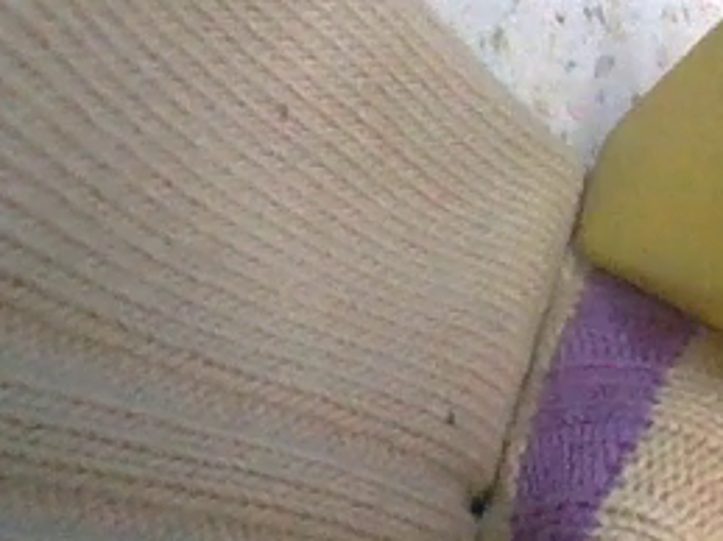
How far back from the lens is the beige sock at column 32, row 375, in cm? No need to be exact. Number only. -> 9
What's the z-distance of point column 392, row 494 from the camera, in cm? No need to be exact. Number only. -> 10
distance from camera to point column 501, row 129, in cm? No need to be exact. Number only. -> 12
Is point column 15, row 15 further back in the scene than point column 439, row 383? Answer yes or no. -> no
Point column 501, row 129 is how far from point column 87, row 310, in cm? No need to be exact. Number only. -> 5
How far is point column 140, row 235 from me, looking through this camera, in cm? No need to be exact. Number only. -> 9
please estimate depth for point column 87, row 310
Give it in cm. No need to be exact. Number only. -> 9
